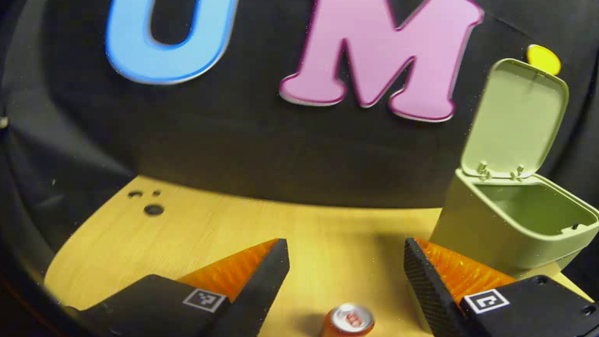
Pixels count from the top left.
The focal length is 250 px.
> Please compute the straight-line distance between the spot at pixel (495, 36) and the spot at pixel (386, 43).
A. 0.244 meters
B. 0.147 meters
A
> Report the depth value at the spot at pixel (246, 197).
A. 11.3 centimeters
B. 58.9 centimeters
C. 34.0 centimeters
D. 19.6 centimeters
B
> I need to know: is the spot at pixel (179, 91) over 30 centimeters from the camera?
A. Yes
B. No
A
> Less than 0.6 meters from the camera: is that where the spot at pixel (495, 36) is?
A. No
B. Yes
B
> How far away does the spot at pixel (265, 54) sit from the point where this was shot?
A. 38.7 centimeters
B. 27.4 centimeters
A
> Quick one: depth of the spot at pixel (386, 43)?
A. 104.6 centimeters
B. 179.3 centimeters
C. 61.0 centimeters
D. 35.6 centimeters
D
